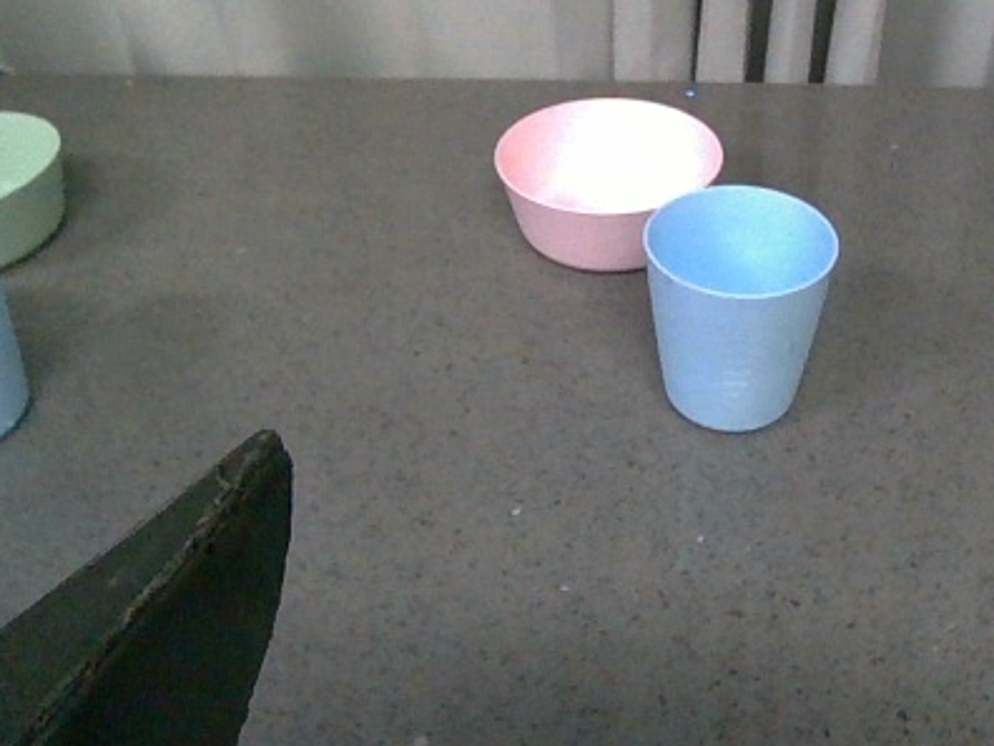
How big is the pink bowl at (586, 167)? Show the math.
Actual size ≈ 10.7 cm
Edge pixels: (505, 184), (706, 184)
Apparent size = 706 - 505 = 201 px
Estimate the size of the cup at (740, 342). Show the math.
Actual size ≈ 10.3 cm
Edge pixels: (740, 187), (740, 430)
Apparent size = 430 - 187 = 243 px
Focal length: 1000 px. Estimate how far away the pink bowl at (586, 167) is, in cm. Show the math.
Distance = focal length × actual size / apparent size = 1000 × 10.7 / 201 = 53.2 cm
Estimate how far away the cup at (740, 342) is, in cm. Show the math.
Distance = focal length × actual size / apparent size = 1000 × 10.3 / 243 = 42.4 cm
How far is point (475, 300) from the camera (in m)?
0.49
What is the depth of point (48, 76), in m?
0.71
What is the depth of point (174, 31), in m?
0.71
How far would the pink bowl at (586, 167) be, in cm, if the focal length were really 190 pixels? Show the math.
Distance = focal length × actual size / apparent size = 190 × 10.7 / 201 = 10.1 cm
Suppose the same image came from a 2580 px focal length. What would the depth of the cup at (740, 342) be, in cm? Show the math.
Distance = focal length × actual size / apparent size = 2580 × 10.3 / 243 = 109.4 cm
